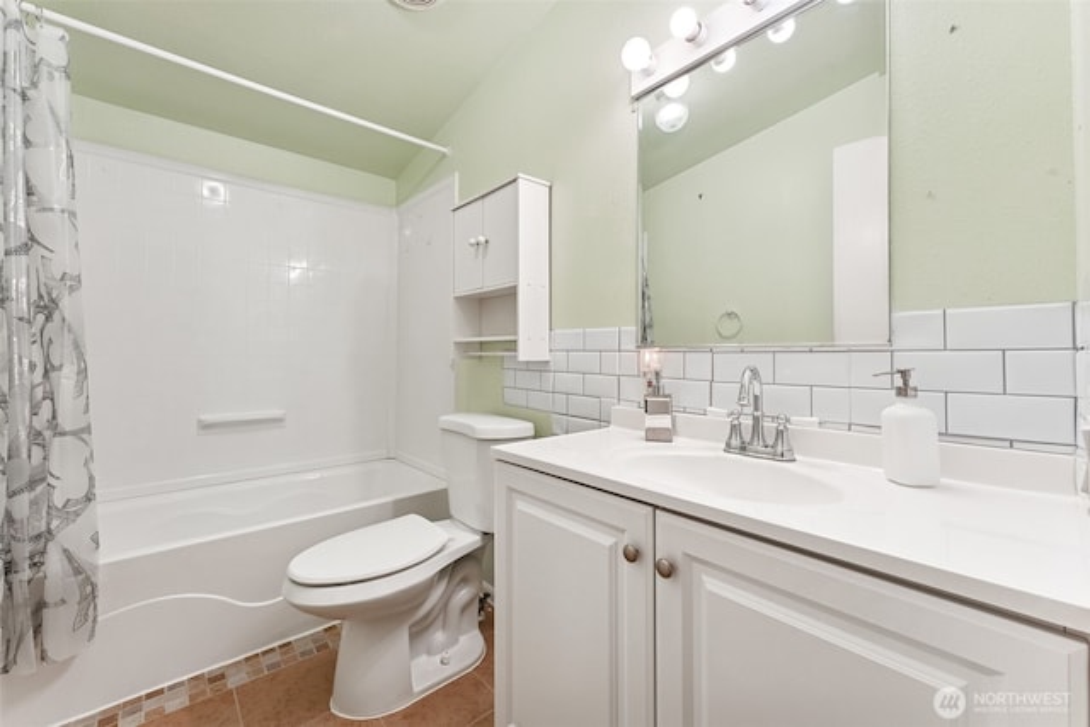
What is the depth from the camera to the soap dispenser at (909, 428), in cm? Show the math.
Edges: (906, 368), (913, 487)
True size parallel to the image plane ≈ 20.2 cm
Apparent size = sqrt((913 - 906)^2 + (487 - 368)^2) = 119 px
Focal length ≈ 440 px
Depth = focal length * true size / apparent size = 440 * 20.2 / 119 = 74.7 cm
